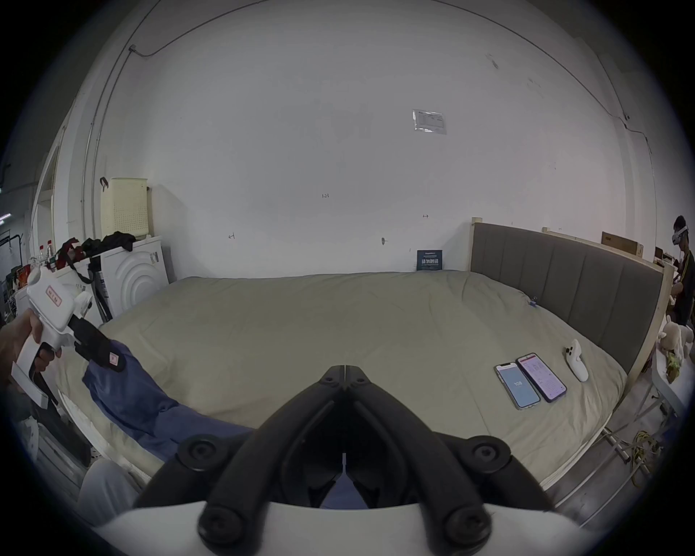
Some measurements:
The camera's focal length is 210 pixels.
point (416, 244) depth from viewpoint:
121.4 centimetres
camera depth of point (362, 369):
43.9 centimetres
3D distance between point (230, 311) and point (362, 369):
57.3 centimetres
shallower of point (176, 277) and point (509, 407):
point (509, 407)
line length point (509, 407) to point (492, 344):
22.2 centimetres
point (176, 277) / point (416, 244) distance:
178.9 centimetres
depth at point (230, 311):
71.9 centimetres
